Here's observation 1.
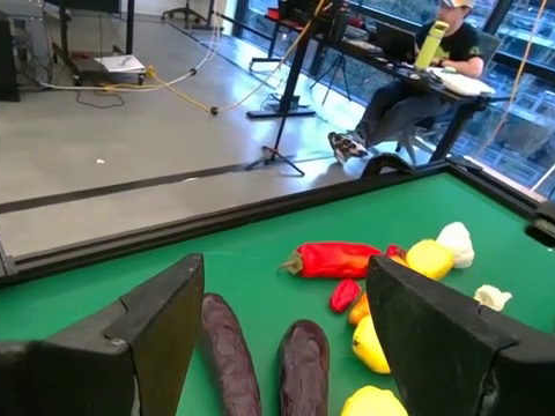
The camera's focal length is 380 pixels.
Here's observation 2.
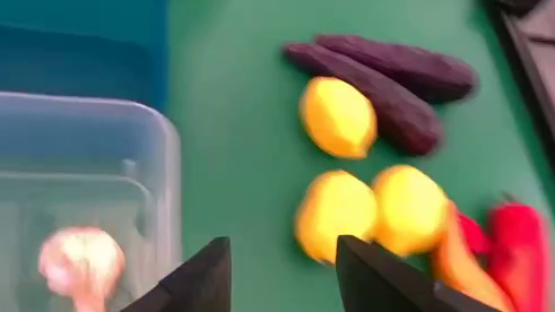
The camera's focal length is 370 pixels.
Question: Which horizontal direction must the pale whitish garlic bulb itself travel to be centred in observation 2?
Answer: right

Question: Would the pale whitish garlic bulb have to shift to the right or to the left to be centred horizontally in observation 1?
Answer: left

